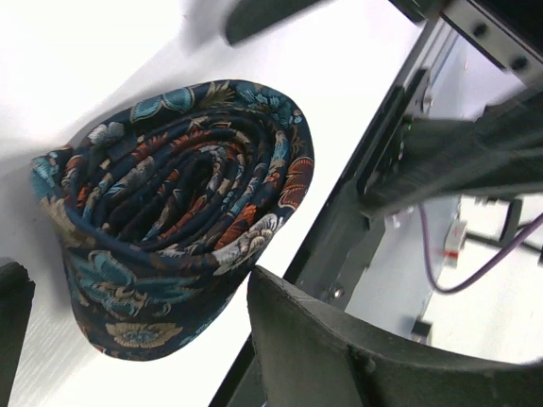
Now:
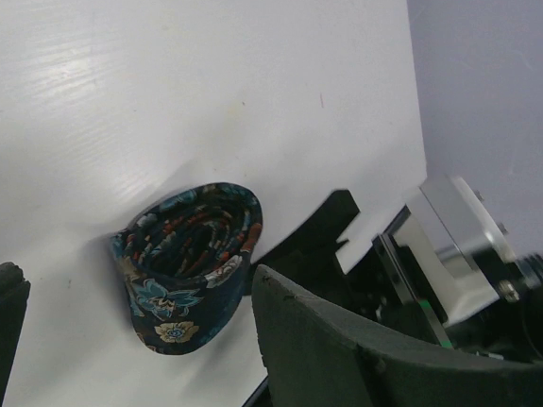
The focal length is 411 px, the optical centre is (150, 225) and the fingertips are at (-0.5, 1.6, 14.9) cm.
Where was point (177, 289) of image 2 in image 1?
[154, 275]
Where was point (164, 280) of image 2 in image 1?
[130, 257]
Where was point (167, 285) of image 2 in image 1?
[135, 266]
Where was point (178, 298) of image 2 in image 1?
[154, 290]
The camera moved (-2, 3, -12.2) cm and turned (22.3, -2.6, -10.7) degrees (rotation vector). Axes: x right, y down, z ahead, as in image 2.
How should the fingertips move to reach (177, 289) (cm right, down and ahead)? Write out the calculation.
In image 1: (154, 275)
Lens distortion: small
Corrected for the turn = (154, 275) rotated by (-22.3, 2.6, 10.7) degrees = (148, 456)
Parallax in y = 456 - 289 = 167 px
Pixels from centre = 456 - 225 = 231 px
Depth = (focal length * move down - pixels from centre * move ahead) / parallax = (411 * 3 - 231 * (-12.2)) / 167 = (1233 - (-2818.2)) / 167 = 4051.2 / 167 = 24.3 cm
Right of the camera = (x - centre x) * depth / focal length = (177 - 150) * 24.3 / 411 = 1.6 cm
Down from the camera = (y - centre y) * depth / focal length = (289 - 225) * 24.3 / 411 = 3.8 cm
Offset = (right, down, depth) - fingertips = (1.6, 3.8, 24.3) - (-0.5, 1.6, 14.9) = (2.1, 2.2, 9.4) cm
Is that point where the fingertips would close? no
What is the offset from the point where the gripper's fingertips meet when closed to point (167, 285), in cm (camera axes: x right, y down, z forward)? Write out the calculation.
In image 1: (135, 266)
Lens distortion: small
Corrected for the turn = (135, 266) rotated by (-22.3, 2.6, 10.7) degrees = (129, 440)
Parallax in y = 440 - 285 = 155 px
Pixels from centre = 440 - 225 = 215 px
Depth = (focal length * move down - pixels from centre * move ahead) / parallax = (411 * 3 - 215 * (-12.2)) / 155 = (1233 - (-2623)) / 155 = 3856 / 155 = 24.9 cm
Right of the camera = (x - centre x) * depth / focal length = (167 - 150) * 24.9 / 411 = 1.0 cm
Down from the camera = (y - centre y) * depth / focal length = (285 - 225) * 24.9 / 411 = 3.6 cm
Offset = (right, down, depth) - fingertips = (1.0, 3.6, 24.9) - (-0.5, 1.6, 14.9) = (1.5, 2.0, 10.0) cm
Is that point where the fingertips would close? no
